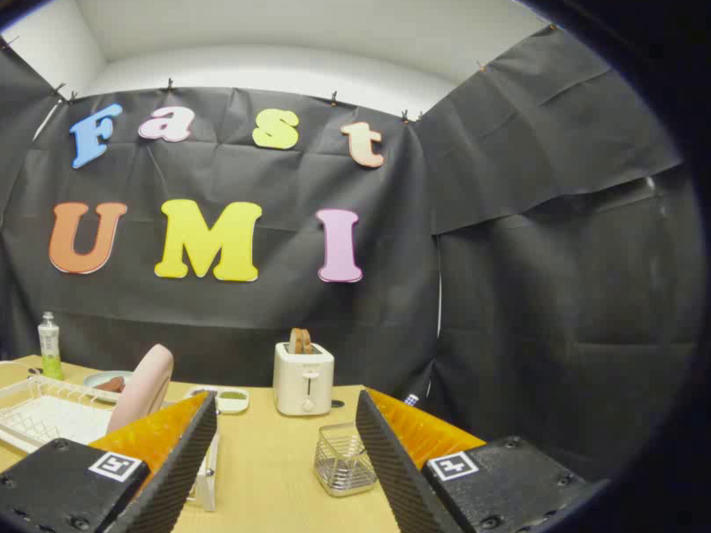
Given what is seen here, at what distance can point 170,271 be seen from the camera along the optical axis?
0.77m

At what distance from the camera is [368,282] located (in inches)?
41.65

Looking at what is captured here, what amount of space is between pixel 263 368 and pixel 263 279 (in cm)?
34.0

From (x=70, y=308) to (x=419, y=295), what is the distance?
129.4 centimetres

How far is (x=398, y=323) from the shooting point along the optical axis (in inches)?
41.65

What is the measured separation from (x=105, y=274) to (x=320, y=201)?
83.0 centimetres

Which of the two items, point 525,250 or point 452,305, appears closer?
point 525,250

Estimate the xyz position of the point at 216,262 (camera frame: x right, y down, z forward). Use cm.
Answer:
(-44.7, -1.8, 84.7)

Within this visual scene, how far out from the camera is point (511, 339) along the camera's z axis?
75.8cm

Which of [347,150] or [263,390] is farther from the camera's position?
[347,150]

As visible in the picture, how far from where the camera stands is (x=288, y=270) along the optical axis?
942 mm

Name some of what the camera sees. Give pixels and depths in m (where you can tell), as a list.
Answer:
- white toaster (302,379): 0.557 m
- small white dish (231,397): 0.592 m
- white wire dish rack (26,410)
- pale pink round plate (142,390)
- light wooden table (264,506)

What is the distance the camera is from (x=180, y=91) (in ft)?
2.79

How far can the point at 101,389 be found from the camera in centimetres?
40.6

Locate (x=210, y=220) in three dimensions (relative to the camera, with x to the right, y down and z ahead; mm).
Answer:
(-475, -186, 858)

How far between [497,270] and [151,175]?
4.071 ft

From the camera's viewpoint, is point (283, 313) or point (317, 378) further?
point (283, 313)

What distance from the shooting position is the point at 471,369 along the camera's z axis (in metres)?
0.88
